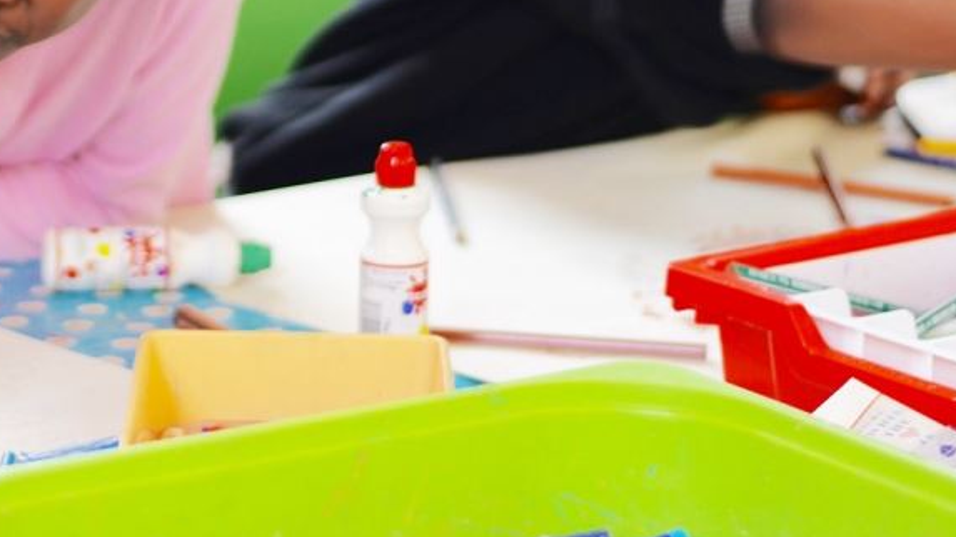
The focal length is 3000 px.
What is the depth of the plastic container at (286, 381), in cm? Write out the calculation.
Opposite edges: (130, 393), (445, 344)
Actual size across the line of sight ≈ 14.2 cm
Size in pixels = √((445 - 130)² + (393 - 344)²) = 319 px
Depth = focal length · actual size / size in pixels = 3000 · 14.2 / 319 = 133.5 cm
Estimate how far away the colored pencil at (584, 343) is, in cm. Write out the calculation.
Opposite edges: (438, 337), (708, 351)
Actual size across the line of sight ≈ 14.1 cm
Size in pixels = √((708 - 438)² + (351 - 337)²) = 270 px
Depth = focal length · actual size / size in pixels = 3000 · 14.1 / 270 = 156.7 cm
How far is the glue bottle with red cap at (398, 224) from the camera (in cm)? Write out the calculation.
Opposite edges: (394, 140), (393, 335)
Actual size across the line of sight ≈ 9.4 cm
Size in pixels = √((394 - 393)² + (335 - 140)²) = 195 px
Depth = focal length · actual size / size in pixels = 3000 · 9.4 / 195 = 144.6 cm
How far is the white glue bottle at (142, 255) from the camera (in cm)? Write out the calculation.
Opposite edges: (41, 258), (271, 258)
Actual size across the line of sight ≈ 12.8 cm
Size in pixels = 271 - 41 = 230 px
Depth = focal length · actual size / size in pixels = 3000 · 12.8 / 230 = 167.0 cm
